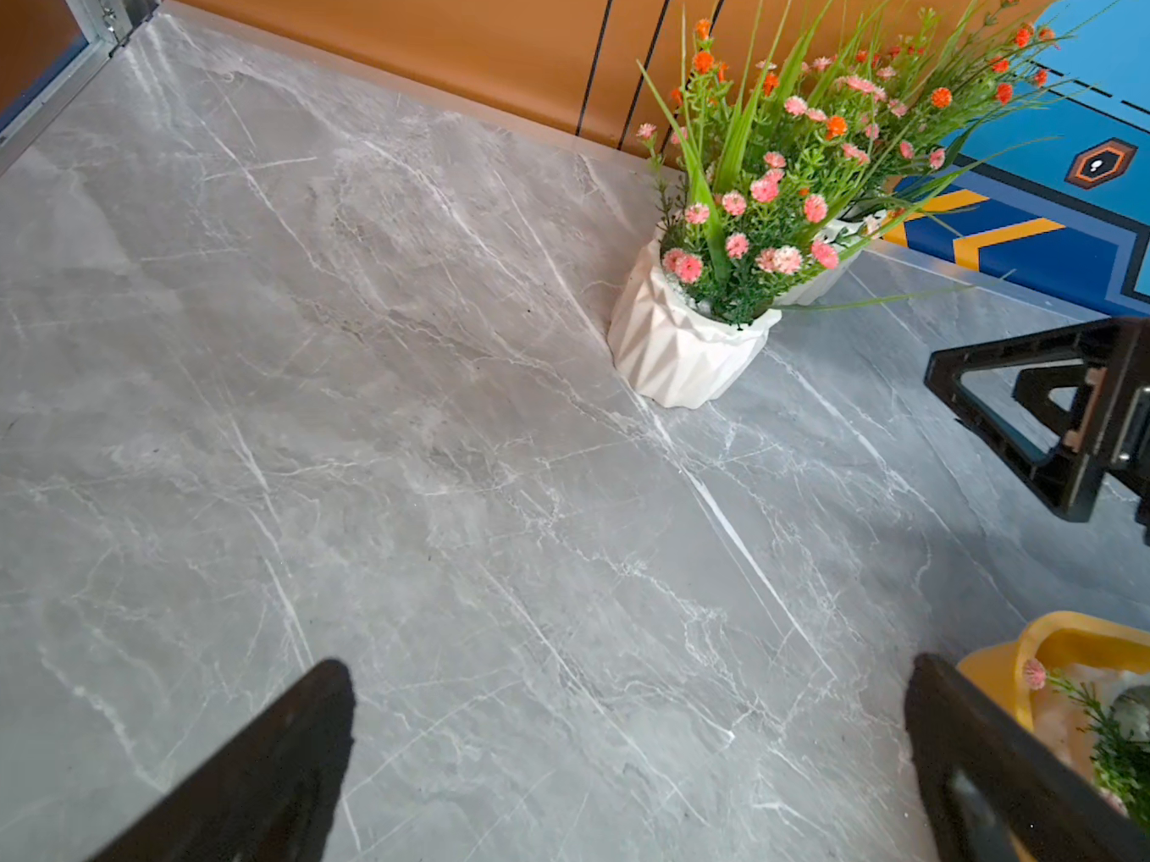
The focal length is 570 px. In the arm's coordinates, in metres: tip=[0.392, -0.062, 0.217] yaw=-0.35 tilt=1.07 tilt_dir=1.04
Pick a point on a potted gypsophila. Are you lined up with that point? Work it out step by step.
Potted gypsophila: pixel (812, 146)
Where the gripper would land, going straight down: (496, 729)
Offset right in the image ~ 0.098 m
Offset up in the image ~ 0.213 m
Image right, in the arm's axes = (cos(yaw), sin(yaw)) = (cos(-0.35), sin(-0.35)) = (0.939, -0.343)
Image up, in the arm's axes = (-sin(yaw), cos(yaw)) = (0.343, 0.939)
Move = offset right * image right + offset up * image up = 0.098 * (0.939, -0.343) + 0.213 * (0.343, 0.939) = (0.165, 0.166) m
Target = tip + move = (0.392, -0.062) + (0.165, 0.166) = (0.557, 0.104) m
Length of the move = sqrt(0.165**2 + 0.166**2) = 0.234 m
Lined up (within 0.02 m)? 0.234 >= 0.02, so no
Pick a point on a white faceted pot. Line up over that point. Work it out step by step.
White faceted pot: pixel (682, 355)
Where the gripper would land, going straight down: (496, 729)
Offset right in the image ~ 0.073 m
Offset up in the image ~ 0.166 m
Image right, in the arm's axes = (cos(yaw), sin(yaw)) = (cos(-0.35), sin(-0.35)) = (0.939, -0.343)
Image up, in the arm's axes = (-sin(yaw), cos(yaw)) = (0.343, 0.939)
Move = offset right * image right + offset up * image up = 0.073 * (0.939, -0.343) + 0.166 * (0.343, 0.939) = (0.125, 0.131) m
Target = tip + move = (0.392, -0.062) + (0.125, 0.131) = (0.517, 0.069) m
Length of the move = sqrt(0.125**2 + 0.131**2) = 0.181 m
Already lined up (within 0.02 m)? 0.181 >= 0.02, so no
